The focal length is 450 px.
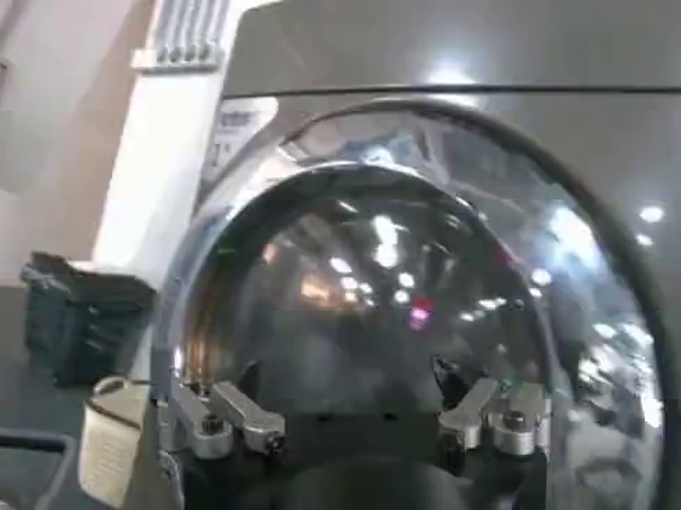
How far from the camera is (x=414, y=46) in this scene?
18.80 inches

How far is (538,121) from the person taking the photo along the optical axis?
40.3 cm

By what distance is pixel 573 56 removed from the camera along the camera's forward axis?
15.74 inches

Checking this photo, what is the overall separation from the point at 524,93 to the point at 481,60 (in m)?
0.057

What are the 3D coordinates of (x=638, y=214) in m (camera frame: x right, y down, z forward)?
(0.232, -0.032, 0.357)

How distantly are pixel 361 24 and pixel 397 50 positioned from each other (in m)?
0.069

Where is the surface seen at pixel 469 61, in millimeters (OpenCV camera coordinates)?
(125, -187, 443)

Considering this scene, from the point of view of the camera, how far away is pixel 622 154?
14.60 inches

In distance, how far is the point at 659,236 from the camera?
34.7 cm

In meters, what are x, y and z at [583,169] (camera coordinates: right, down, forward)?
(0.201, -0.071, 0.381)

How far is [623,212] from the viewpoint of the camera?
36.2 cm

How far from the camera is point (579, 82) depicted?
39.4 cm

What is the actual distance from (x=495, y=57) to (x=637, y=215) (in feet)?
0.631

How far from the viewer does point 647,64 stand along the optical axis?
14.71 inches

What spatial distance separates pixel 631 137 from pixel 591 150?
2.9 centimetres

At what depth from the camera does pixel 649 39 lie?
376 millimetres
